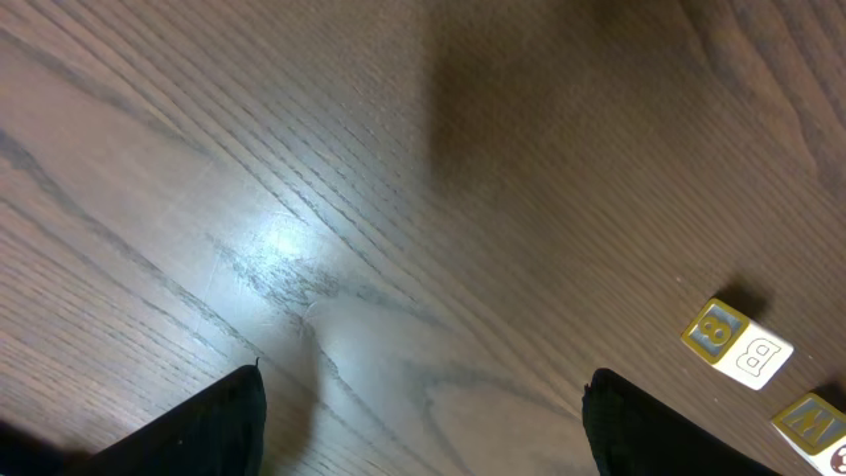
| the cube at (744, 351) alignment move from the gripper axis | right by 16 cm; down by 7 cm |
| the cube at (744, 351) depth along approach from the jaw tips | 9 cm |
